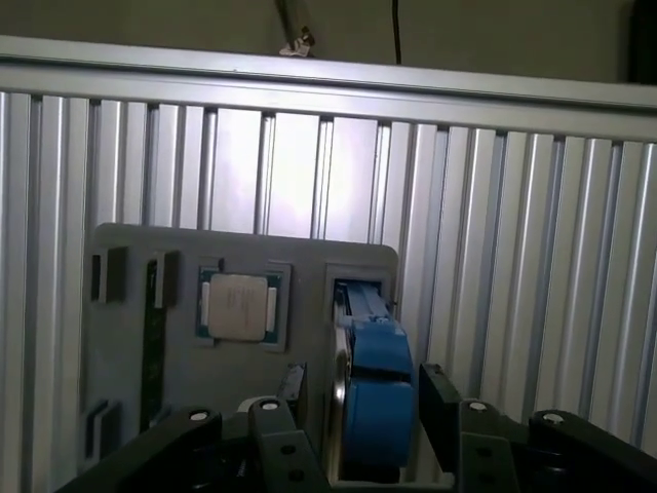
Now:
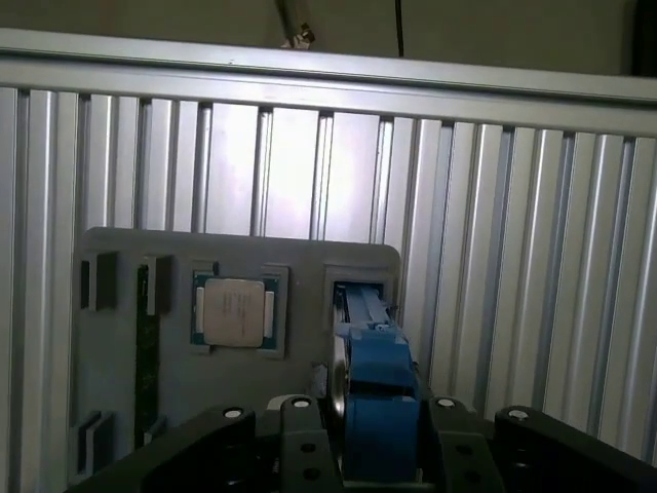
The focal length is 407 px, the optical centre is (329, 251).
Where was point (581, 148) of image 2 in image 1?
[571, 152]
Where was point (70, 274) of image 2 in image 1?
[80, 270]
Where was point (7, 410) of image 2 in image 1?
[20, 398]
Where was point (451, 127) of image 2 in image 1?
[446, 132]
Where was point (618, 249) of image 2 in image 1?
[607, 250]
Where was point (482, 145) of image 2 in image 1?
[476, 149]
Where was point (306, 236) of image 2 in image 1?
[307, 235]
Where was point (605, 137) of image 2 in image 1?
[594, 141]
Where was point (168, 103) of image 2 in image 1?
[175, 108]
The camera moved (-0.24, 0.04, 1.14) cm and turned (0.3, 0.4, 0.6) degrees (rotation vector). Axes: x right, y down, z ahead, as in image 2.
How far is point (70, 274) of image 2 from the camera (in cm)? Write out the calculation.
Same point in image 1: (80, 270)
Lens distortion: small
With the camera's turn undone = (80, 270) rotated by (-0.3, -0.4, -0.6) degrees = (76, 275)
Shift in x = 76 - 70 = 6 px, too small to triangulate
Depth ~ 26.5 cm
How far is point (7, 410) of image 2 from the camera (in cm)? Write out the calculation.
Same point in image 1: (20, 398)
Lens distortion: small
With the camera's turn undone = (20, 398) rotated by (-0.3, -0.4, -0.6) degrees = (16, 404)
Shift in x = 16 - 7 = 9 px, too small to triangulate
Depth ~ 27.4 cm
